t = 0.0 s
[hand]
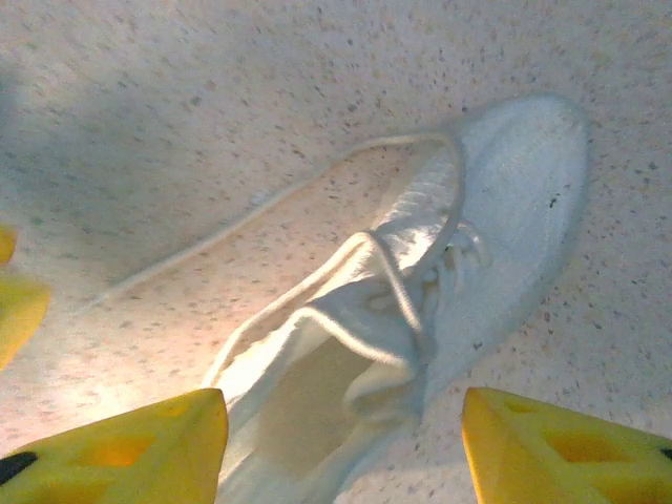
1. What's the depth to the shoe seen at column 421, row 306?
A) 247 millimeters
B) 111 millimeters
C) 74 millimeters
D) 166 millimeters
D
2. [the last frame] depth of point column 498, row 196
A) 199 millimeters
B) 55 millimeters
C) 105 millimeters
A
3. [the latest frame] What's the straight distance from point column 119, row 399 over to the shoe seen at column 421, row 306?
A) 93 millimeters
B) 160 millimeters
B
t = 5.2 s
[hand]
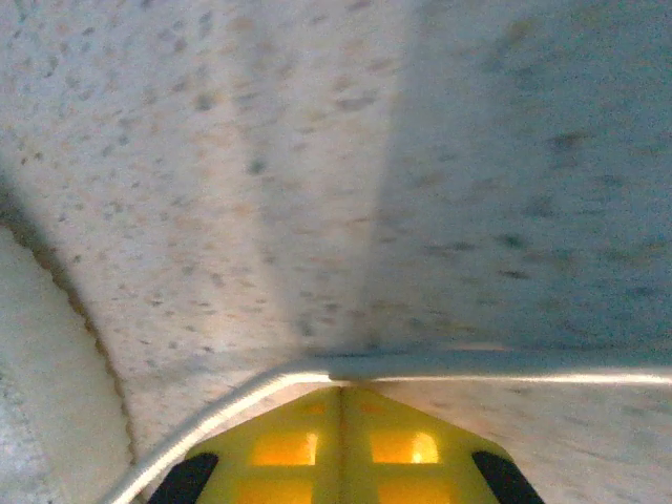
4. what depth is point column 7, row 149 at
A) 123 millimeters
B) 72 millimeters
A
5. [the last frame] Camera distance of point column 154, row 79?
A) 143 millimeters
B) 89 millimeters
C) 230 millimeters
B
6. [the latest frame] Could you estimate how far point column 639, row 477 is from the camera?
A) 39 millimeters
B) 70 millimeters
B
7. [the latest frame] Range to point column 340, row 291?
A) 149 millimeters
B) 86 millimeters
B
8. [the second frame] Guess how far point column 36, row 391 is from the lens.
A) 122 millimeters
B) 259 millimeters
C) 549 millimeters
A
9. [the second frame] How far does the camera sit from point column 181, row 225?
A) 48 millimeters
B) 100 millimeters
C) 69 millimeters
B
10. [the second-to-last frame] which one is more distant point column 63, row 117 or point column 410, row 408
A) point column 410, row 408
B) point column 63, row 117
B
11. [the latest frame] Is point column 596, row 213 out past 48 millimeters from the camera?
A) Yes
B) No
A
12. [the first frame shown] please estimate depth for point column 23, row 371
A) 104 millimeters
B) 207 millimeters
B
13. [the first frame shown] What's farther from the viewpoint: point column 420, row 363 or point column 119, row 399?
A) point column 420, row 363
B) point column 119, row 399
B
